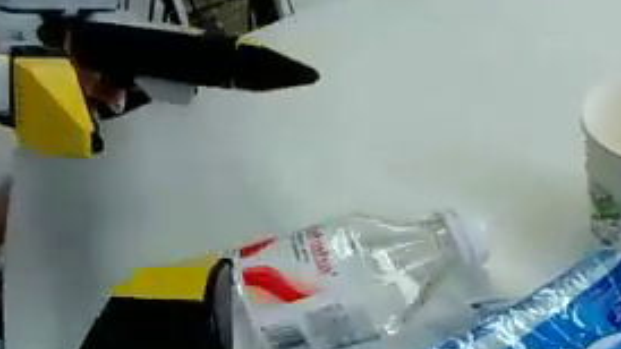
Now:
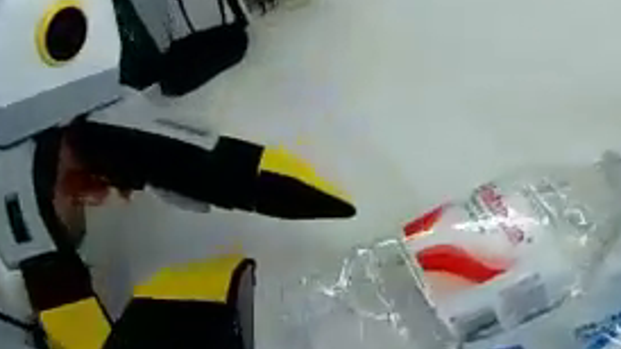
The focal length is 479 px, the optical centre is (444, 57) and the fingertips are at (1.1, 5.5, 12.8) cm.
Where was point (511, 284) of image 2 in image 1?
[314, 309]
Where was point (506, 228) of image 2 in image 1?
[317, 260]
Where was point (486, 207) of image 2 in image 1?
[307, 242]
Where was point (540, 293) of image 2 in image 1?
[344, 323]
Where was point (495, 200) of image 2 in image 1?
[315, 237]
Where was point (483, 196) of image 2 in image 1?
[308, 232]
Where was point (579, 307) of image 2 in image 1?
[391, 343]
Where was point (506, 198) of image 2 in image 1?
[325, 237]
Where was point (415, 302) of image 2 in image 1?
[236, 310]
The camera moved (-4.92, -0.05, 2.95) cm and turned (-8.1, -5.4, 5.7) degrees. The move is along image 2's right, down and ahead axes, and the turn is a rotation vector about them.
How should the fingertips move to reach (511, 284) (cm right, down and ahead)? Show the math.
Same point in image 1: (314, 309)
Lens distortion: too large to triangulate
Estimated depth ≈ 15.3 cm
Right of the camera ≈ 2.3 cm
Down from the camera ≈ 8.0 cm
From the fingertips = (right, down, depth) - fingertips = (2.3, 8.0, 15.3) - (1.1, 5.5, 12.8) = (1.2, 2.5, 2.5) cm
Is that point where the fingertips would close? no
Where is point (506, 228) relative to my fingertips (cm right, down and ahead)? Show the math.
Same point in image 1: (317, 260)
Lens distortion: too large to triangulate
Estimated depth ≈ 16.4 cm
Right of the camera ≈ 2.2 cm
Down from the camera ≈ 6.2 cm
From the fingertips = (right, down, depth) - fingertips = (2.2, 6.2, 16.4) - (1.1, 5.5, 12.8) = (1.1, 0.7, 3.6) cm
Is that point where the fingertips would close? no
